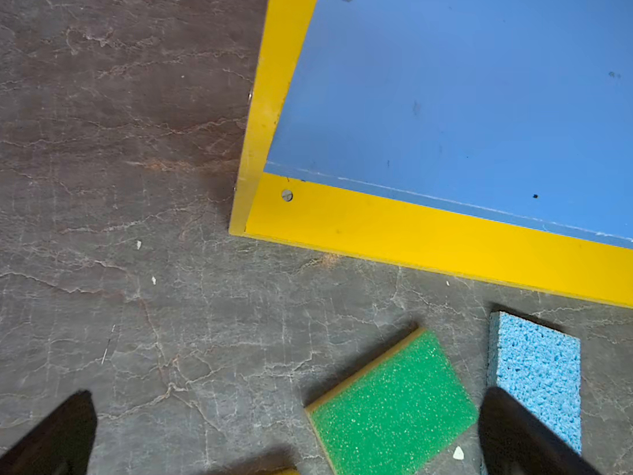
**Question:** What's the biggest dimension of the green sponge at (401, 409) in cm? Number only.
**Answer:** 11.3

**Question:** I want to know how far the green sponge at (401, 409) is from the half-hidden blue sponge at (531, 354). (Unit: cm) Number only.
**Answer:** 12.7

